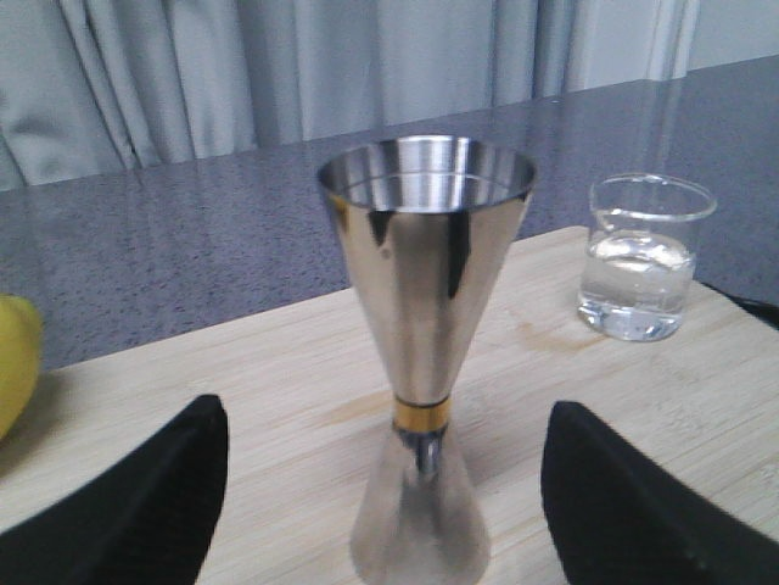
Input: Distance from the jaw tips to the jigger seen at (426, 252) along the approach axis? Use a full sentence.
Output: Ignoring sideways offset, the jigger seen at (426, 252) is ahead of the fingertips along the gripper's axis by 0.8 cm.
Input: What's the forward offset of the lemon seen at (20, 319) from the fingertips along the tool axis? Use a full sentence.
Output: Along where the gripper points, the separation between its tips and the lemon seen at (20, 319) is 9.0 cm.
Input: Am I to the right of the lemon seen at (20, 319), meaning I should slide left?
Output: yes
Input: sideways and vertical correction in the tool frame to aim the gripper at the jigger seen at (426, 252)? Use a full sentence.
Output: To center the jigger seen at (426, 252) on the tool axis, the gripper moves 0.7 cm right and 3.5 cm up.
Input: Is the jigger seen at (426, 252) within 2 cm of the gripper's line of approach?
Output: no
